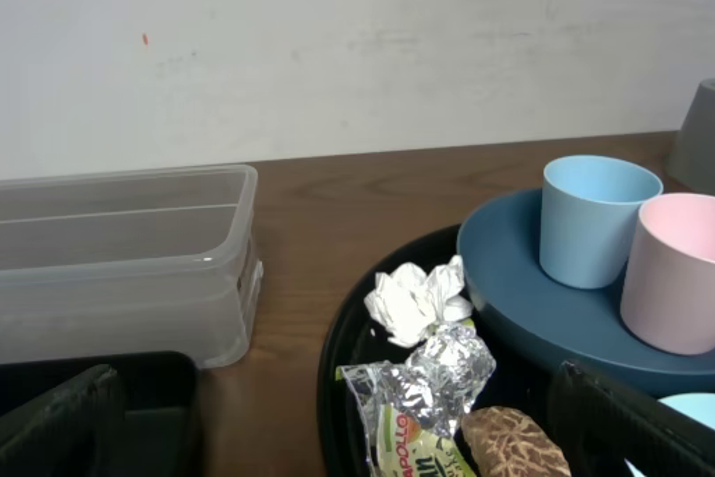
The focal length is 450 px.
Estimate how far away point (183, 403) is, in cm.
27.9
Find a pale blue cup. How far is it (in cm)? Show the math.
Location: (600, 186)
Edges: (554, 278), (613, 159)
Apparent size = sqrt((613 - 554)^2 + (278 - 159)^2) = 133 px
Real size: about 10.1 cm
Distance from the camera = focal length * real size / apparent size = 450 * 10.1 / 133 = 34.2 cm
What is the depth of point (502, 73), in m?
0.565
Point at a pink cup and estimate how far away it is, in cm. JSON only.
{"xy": [704, 260], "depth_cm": 23.6}
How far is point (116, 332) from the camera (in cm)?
29.3
